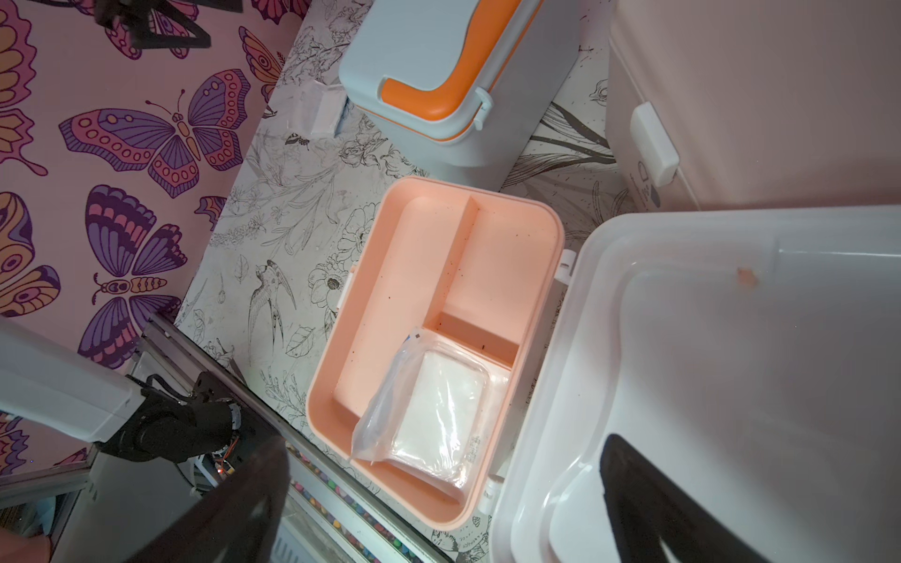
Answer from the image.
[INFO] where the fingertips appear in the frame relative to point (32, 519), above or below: Above.
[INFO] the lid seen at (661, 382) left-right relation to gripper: Right.
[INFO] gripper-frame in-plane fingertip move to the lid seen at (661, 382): 4.6 in right / 1.4 in down.
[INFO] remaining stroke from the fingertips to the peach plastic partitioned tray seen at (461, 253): 7.2 in.
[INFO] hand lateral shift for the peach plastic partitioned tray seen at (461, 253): 0.6 in right.
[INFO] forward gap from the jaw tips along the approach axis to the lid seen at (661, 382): 2.7 in.
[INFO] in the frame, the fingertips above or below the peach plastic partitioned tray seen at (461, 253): Below.
